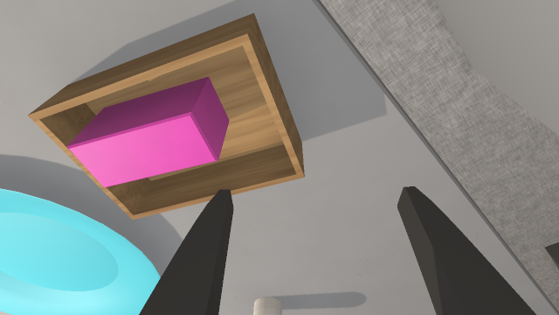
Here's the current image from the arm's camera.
| 3D distance between the tray at column 238, row 94 and the plate at column 66, row 262 | 28 cm |
| foreground pick, pixel column 523, row 210 vs the plate at column 66, row 262 | the plate at column 66, row 262 |
| camera depth of the block at column 154, row 134 | 16 cm |
| farther one between pixel column 225, row 292 and the tray at column 238, row 94 | pixel column 225, row 292 |
